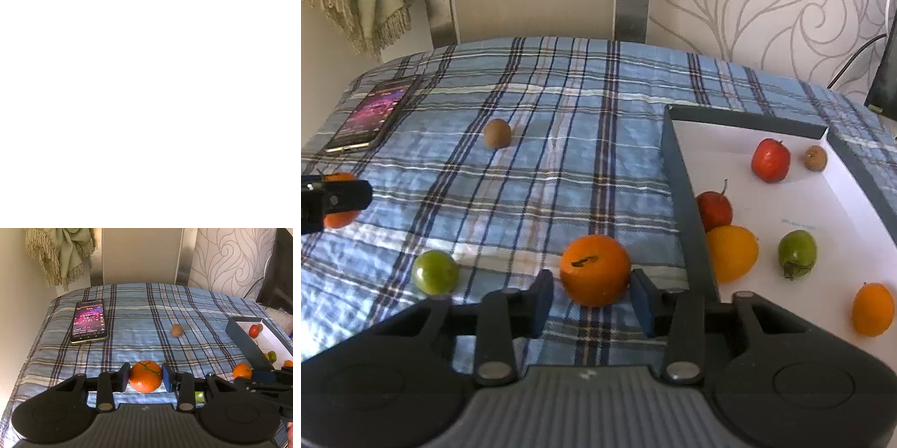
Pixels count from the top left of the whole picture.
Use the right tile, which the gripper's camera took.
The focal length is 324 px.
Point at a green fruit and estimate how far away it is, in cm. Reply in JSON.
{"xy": [435, 271], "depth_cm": 16.1}
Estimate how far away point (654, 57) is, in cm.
38.0
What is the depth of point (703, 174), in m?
0.24
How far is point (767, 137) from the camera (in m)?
0.25
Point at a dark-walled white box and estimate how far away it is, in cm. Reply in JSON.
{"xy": [684, 192], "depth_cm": 18.4}
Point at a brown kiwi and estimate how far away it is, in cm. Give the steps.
Pixel: (498, 133)
Endpoints: (497, 118), (497, 149)
Span in pixels = 149 − 118 = 31 px
True span ≈ 2.6 cm
Depth = focal length × true span ÷ span in pixels = 324 × 2.6 ÷ 31 = 27.2 cm
